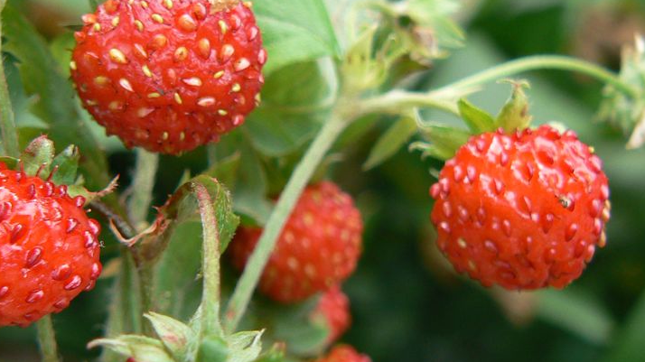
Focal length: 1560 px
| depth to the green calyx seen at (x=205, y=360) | 0.102 m |
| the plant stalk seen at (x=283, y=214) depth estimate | 0.113 m |
